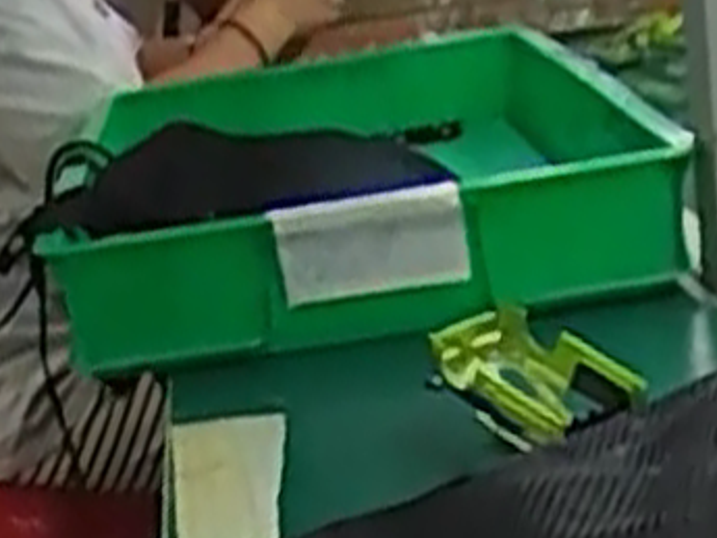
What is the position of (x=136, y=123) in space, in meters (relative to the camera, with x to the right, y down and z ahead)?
(-0.177, -0.115, 1.305)

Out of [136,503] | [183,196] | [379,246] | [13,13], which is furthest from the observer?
[136,503]

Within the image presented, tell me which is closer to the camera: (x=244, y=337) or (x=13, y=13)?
(x=244, y=337)

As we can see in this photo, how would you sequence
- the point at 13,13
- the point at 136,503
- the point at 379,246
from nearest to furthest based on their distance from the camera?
the point at 379,246, the point at 13,13, the point at 136,503

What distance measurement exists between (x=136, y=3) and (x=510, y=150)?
2.569 ft

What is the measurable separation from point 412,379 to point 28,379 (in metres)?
0.72

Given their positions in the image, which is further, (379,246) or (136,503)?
(136,503)

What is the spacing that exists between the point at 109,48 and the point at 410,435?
0.80 meters

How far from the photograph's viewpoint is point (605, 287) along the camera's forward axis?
0.89 meters

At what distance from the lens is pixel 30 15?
1336 mm

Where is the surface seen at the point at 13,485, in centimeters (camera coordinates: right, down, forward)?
(-32.4, 20.2, 151.5)

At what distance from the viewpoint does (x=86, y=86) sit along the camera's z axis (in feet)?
4.18

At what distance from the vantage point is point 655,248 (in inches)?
34.53

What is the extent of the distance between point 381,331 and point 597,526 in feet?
1.12

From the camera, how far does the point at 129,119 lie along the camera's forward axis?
4.279ft

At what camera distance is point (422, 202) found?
859 mm

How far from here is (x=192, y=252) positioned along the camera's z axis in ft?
2.83

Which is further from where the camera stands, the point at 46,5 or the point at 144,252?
the point at 46,5

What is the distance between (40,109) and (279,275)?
0.49m

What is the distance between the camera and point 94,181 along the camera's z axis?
1067 mm

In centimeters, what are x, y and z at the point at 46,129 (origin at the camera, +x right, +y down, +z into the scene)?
(-24.4, -10.9, 128.3)

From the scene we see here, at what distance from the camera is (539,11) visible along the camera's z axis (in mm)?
1604

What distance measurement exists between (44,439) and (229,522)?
78.0 centimetres
